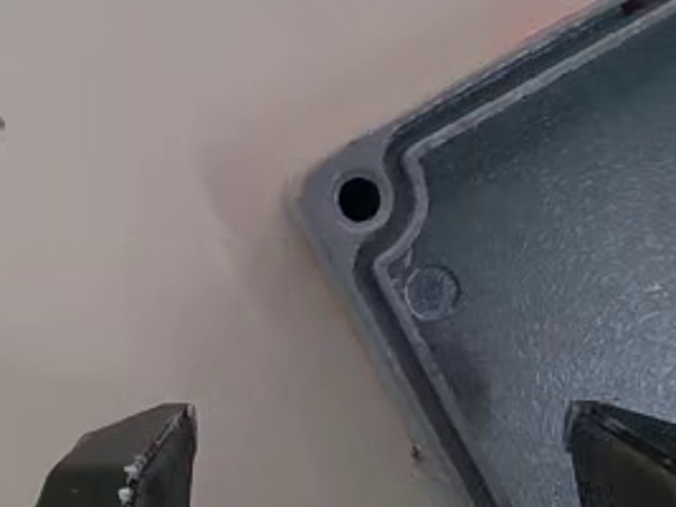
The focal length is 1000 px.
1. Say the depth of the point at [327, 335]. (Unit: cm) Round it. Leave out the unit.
11
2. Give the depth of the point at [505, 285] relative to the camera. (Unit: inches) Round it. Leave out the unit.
5
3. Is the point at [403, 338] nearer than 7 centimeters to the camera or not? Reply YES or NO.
NO.
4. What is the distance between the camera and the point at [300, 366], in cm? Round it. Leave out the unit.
11
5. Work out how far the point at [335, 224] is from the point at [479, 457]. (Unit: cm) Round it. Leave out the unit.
3
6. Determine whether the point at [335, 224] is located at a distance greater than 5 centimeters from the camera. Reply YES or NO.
YES.
